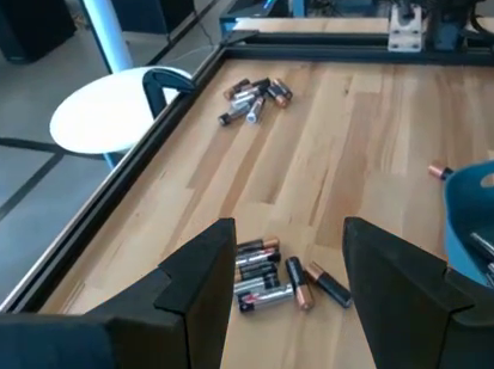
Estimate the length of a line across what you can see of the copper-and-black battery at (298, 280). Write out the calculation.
Physical size ≈ 4.9 cm
Opposite edges: (291, 257), (307, 309)
Apparent size = √((307 - 291)² + (309 - 257)²) = 54 px
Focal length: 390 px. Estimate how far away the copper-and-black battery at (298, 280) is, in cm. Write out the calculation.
Depth = focal length · physical size / apparent size = 390 · 4.9 / 54 = 35.4 cm
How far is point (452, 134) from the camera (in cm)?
47.8
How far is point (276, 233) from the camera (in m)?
0.400
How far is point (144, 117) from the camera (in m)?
0.958
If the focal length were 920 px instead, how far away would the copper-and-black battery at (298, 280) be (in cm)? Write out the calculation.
Depth = focal length · physical size / apparent size = 920 · 4.9 / 54 = 83.5 cm
